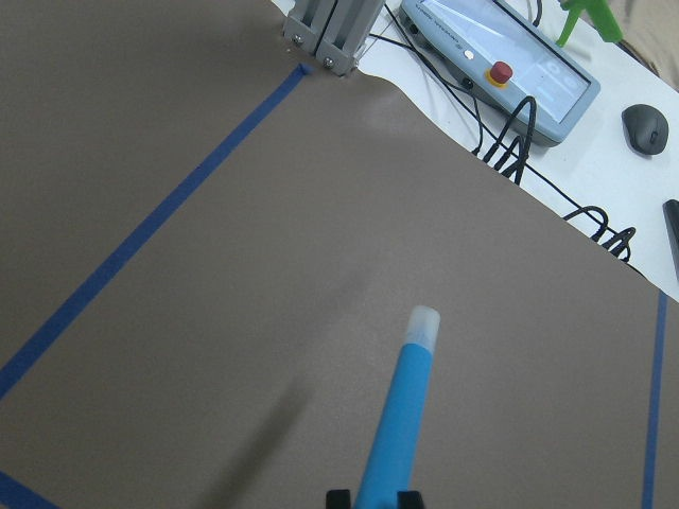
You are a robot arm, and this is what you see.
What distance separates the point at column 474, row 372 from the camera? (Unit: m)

The depth is 0.354 metres.

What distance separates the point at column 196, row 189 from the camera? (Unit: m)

The depth is 0.336 metres.

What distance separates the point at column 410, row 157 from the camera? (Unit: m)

The depth is 0.434 metres.

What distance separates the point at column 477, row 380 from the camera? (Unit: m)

The depth is 0.352 metres.

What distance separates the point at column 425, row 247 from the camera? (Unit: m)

The depth is 0.392 metres.

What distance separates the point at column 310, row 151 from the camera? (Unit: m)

The depth is 0.392 metres.

